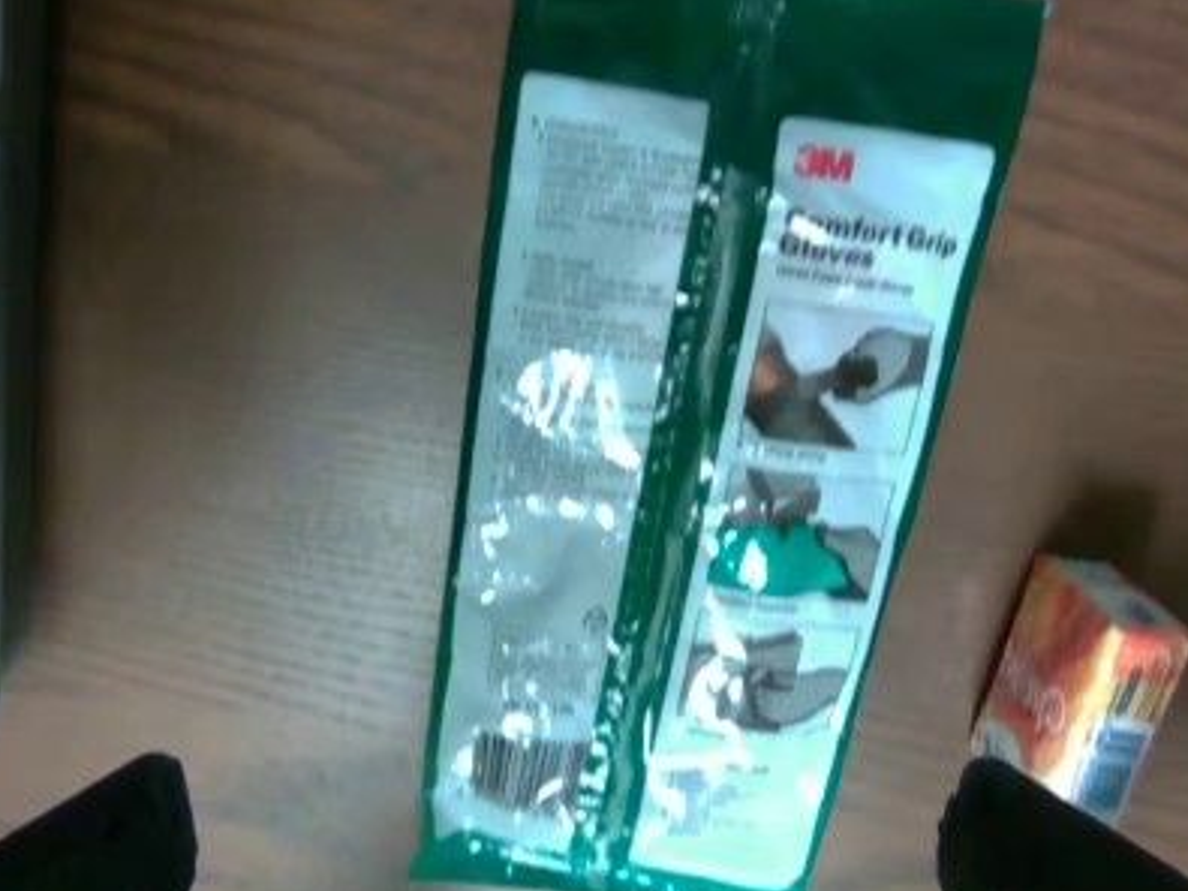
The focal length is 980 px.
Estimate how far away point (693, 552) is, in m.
0.292
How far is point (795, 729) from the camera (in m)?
0.312
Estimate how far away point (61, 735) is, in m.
0.339
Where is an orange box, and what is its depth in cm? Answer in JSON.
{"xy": [1099, 648], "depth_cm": 26.1}
